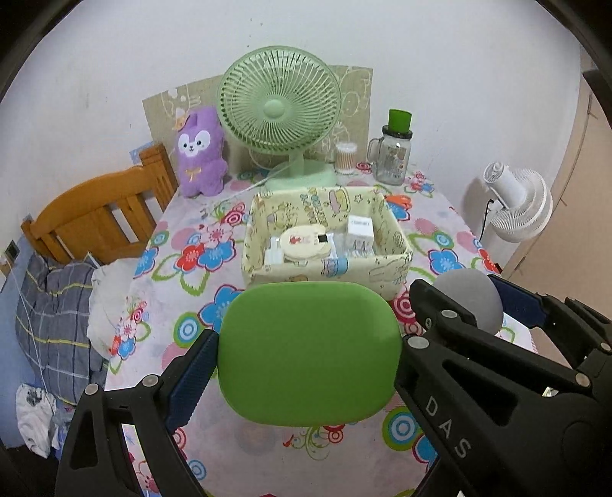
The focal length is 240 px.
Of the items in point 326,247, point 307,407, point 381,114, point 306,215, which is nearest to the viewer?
point 307,407

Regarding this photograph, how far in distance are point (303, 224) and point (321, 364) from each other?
1.007 feet

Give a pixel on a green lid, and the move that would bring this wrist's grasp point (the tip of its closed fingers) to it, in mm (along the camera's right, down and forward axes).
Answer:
(399, 120), offset (198, -354, 281)

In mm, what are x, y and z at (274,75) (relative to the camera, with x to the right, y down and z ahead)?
(-53, -291, 267)

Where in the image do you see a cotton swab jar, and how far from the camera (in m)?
(346,157), 0.532 m

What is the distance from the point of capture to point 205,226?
1.487 ft

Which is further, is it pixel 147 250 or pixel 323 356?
pixel 147 250

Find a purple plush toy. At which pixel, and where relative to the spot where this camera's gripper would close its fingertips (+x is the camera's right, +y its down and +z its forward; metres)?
(201, 153), offset (-0.249, -0.299, 0.328)

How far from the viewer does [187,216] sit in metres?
0.480

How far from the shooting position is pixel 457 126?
1.752ft

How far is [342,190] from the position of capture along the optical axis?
1.139 ft

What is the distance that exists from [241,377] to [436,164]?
813mm

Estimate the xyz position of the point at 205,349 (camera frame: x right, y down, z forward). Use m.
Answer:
(-0.046, 0.037, 0.094)

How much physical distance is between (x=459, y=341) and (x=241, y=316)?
97 millimetres

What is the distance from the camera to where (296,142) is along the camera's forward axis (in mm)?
381

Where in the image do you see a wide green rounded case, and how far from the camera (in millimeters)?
[310, 354], 102 millimeters

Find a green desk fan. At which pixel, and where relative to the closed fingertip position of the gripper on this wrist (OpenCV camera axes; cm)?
[279, 111], offset (-4.7, -28.5, 18.5)

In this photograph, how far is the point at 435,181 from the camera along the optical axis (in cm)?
69.4

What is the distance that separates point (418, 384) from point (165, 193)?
0.721m

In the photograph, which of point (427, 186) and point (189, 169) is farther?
point (427, 186)

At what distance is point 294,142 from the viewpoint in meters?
0.380

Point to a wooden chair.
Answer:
(100, 218)

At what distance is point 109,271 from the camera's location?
464 mm
